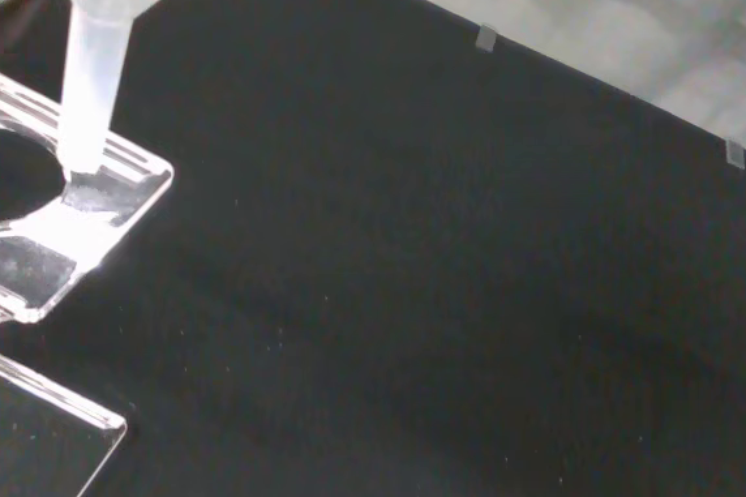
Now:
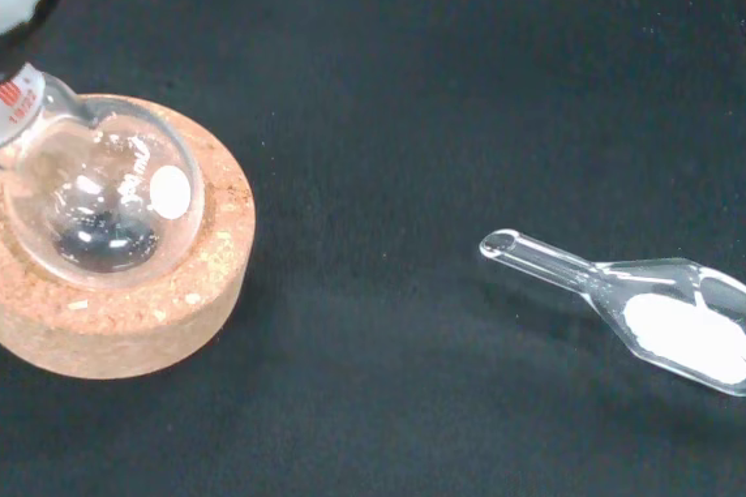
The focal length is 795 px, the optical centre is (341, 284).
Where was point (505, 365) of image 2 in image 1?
out of view
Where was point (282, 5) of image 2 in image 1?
out of view
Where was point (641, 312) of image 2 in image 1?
out of view
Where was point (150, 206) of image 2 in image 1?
out of view
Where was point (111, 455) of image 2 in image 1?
out of view
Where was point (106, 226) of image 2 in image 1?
out of view
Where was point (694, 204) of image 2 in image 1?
out of view
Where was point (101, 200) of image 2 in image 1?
out of view
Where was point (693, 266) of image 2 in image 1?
out of view
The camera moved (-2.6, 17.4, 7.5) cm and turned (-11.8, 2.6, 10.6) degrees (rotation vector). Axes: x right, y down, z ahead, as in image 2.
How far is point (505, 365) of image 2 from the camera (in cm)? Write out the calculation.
In image 1: out of view, so can't triangulate
Depth ≈ 25.3 cm
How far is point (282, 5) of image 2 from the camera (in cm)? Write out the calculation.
In image 1: out of view, so can't triangulate
Depth ≈ 31.4 cm
